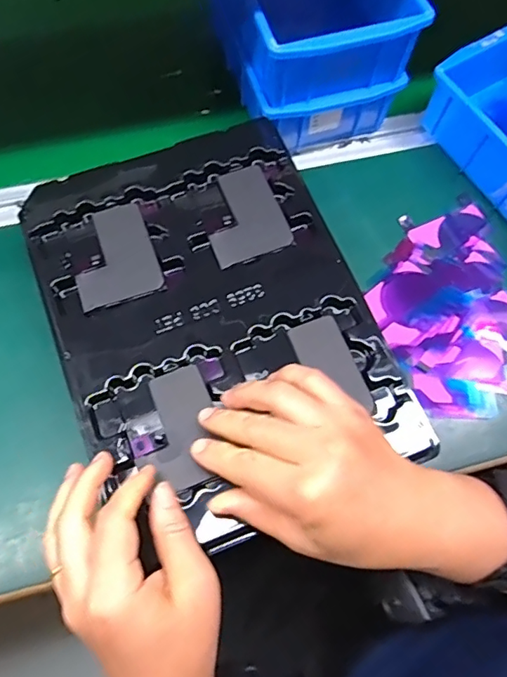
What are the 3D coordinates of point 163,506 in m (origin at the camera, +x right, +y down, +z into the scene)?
(-0.052, 0.097, 0.298)

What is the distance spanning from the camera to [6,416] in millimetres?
396

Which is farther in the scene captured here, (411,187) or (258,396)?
(411,187)

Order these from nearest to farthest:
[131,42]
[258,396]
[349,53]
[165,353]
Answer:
1. [258,396]
2. [165,353]
3. [349,53]
4. [131,42]

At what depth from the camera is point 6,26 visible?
0.579 meters

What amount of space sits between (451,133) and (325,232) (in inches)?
7.29

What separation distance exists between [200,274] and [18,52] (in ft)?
1.393

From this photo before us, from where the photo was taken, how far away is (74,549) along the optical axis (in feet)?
0.901

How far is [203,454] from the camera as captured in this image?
12.00 inches

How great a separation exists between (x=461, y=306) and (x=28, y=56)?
553 mm

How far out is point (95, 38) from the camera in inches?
23.10

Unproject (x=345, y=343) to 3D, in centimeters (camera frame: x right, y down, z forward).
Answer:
(6.5, 0.4, 36.5)

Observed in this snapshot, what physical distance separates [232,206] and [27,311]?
0.189 metres

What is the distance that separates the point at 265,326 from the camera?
0.360 metres

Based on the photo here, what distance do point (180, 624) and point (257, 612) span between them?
192 mm

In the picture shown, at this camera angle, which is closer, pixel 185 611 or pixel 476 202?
pixel 185 611

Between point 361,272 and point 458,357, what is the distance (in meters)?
0.106

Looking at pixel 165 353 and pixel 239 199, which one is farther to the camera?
pixel 239 199

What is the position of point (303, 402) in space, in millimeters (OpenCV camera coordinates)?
(28, 36, 291)

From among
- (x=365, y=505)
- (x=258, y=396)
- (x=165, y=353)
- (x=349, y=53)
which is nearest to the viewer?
(x=365, y=505)

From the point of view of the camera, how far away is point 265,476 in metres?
0.271

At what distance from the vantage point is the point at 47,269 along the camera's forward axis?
371mm

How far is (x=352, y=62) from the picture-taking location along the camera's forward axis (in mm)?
408
